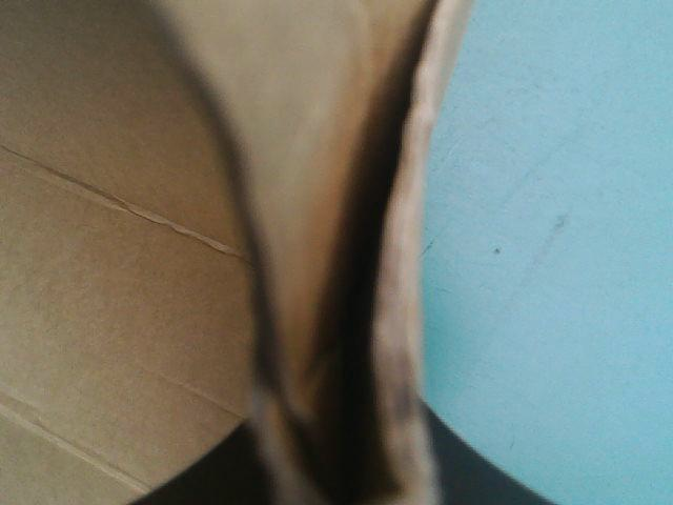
Give the depth of the surface at (457, 401) relative to the camera.
Answer:
28.7 cm
Estimate the distance that separates the surface at (565, 239) and the surface at (556, 123).
Answer:
6.4 cm
Does the surface at (532, 86) sit beyond the 40 cm mark from the camera?
Answer:
No
What depth does the camera see the surface at (447, 366) at?
Answer:
28.8 cm
